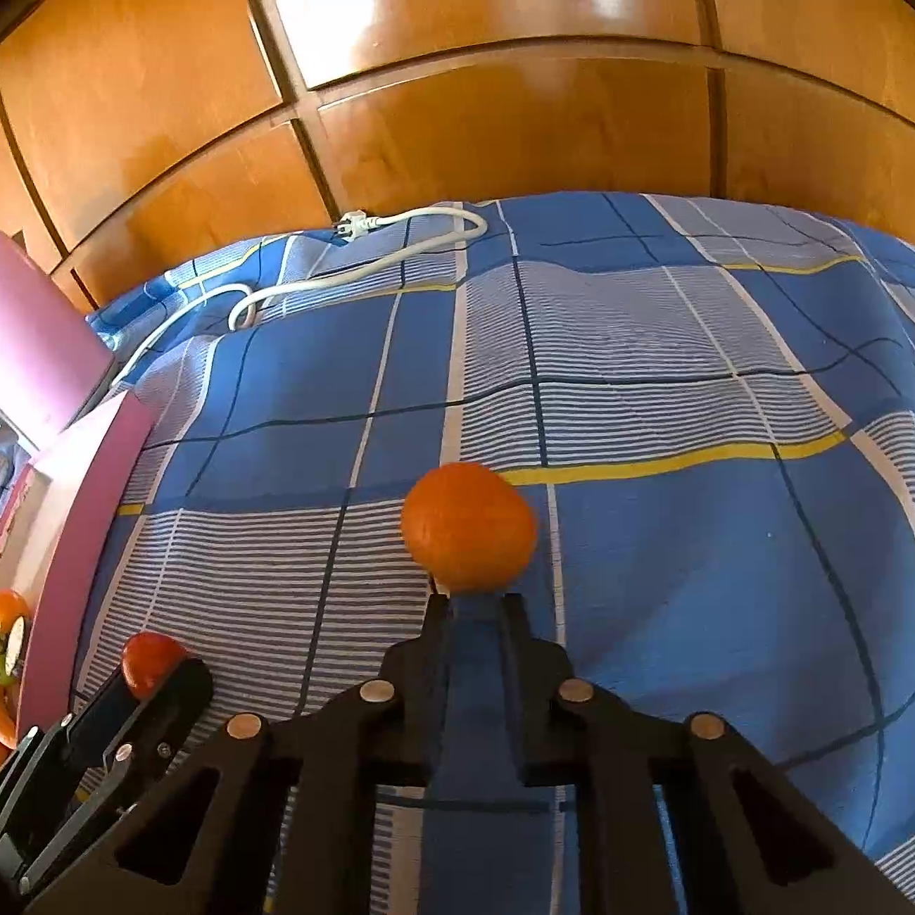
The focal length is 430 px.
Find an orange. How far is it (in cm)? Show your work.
Pixel: (466, 522)
Opposite edges: (418, 480), (518, 574)
Size in pixels = √((518 - 418)² + (574 - 480)²) = 137 px
True size ≈ 3.8 cm
Distance from the camera = focal length · true size / size in pixels = 430 · 3.8 / 137 = 11.9 cm
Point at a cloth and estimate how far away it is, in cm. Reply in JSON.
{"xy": [771, 440], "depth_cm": 14.2}
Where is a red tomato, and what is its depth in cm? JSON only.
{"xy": [149, 656], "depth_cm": 11.1}
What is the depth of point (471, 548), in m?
0.112
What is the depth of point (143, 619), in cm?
14.6
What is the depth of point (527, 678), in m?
0.084
